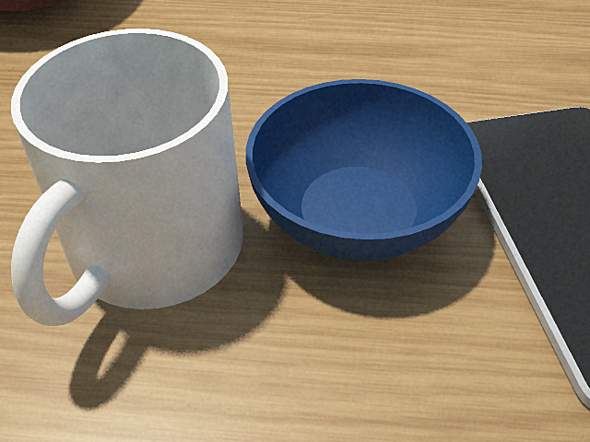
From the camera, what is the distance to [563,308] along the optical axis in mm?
287

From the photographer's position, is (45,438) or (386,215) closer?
(45,438)

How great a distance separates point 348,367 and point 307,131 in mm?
117

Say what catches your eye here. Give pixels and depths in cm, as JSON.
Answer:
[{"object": "mug", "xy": [133, 202], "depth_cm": 25.4}]

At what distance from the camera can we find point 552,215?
32.0cm

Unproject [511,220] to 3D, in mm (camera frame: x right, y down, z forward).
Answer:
(93, 0, 319)

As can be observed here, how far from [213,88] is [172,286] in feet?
0.262

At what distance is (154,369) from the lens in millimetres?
281

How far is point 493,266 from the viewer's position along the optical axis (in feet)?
1.025

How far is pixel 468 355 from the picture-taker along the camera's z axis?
283 mm

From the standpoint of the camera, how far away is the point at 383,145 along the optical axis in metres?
0.347

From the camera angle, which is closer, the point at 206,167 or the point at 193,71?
the point at 206,167

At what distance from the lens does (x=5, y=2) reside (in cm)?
42.1

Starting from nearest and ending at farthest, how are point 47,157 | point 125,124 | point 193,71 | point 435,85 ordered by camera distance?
1. point 47,157
2. point 193,71
3. point 125,124
4. point 435,85

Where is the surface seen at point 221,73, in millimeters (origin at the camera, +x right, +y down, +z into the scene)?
(-27, -54, 271)

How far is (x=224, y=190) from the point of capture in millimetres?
282

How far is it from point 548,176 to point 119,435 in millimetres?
216

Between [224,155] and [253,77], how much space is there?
0.142 metres
